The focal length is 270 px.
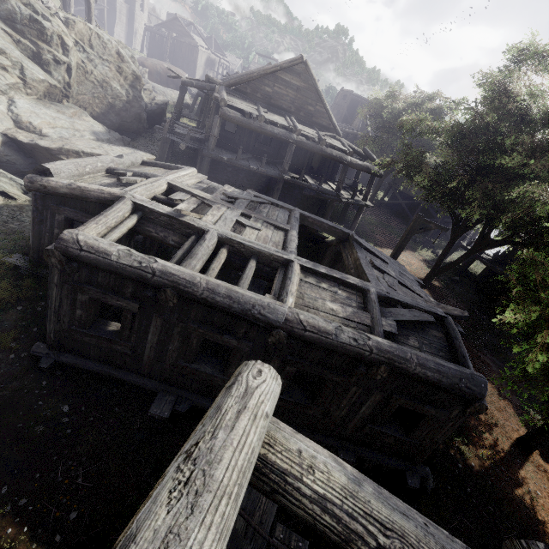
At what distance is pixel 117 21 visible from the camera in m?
54.6

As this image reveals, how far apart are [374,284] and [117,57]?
21.7 meters

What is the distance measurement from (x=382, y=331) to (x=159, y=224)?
5961mm

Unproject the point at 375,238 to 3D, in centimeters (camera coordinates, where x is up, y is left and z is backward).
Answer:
(309, -854, -2327)

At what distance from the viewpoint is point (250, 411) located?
5.64 ft

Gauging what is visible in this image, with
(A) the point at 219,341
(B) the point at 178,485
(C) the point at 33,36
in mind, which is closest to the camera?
(B) the point at 178,485

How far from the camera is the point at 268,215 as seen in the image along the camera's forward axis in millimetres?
9766

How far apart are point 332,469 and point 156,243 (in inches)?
364

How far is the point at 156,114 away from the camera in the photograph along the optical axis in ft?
78.7

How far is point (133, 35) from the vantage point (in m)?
59.3

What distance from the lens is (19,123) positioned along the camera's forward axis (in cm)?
1157

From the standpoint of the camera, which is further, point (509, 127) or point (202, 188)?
point (509, 127)

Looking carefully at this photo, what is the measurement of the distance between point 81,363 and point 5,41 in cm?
1586

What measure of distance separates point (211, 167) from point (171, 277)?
14879 millimetres

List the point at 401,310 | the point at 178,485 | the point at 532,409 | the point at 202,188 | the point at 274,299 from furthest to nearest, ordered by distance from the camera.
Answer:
1. the point at 532,409
2. the point at 202,188
3. the point at 401,310
4. the point at 274,299
5. the point at 178,485

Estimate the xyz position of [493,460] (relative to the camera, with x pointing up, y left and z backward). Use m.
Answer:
(-5.94, -7.01, -8.78)

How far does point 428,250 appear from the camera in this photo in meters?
25.6

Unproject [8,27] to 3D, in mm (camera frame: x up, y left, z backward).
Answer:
(11441, 12356, -12734)

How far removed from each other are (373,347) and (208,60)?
6811 cm

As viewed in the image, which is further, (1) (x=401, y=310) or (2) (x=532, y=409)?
(2) (x=532, y=409)

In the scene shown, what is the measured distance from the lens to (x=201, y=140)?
1684cm

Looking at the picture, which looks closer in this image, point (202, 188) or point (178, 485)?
point (178, 485)

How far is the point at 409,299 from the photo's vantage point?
24.5 feet
